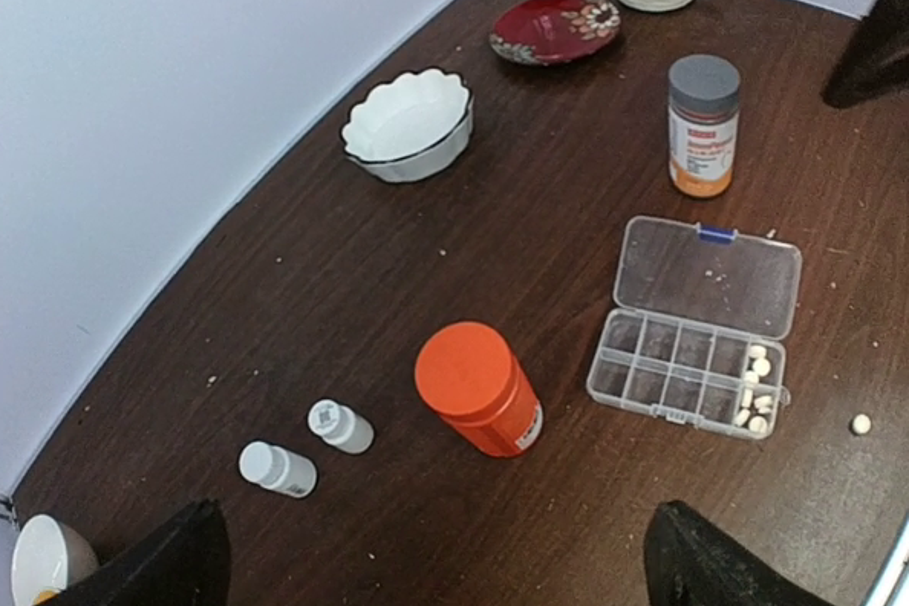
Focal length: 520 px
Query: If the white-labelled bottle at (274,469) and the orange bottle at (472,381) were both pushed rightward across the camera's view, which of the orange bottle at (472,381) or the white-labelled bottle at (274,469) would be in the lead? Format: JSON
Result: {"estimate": "the orange bottle"}
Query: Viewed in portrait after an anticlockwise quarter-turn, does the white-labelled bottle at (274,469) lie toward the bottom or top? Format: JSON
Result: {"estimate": "bottom"}
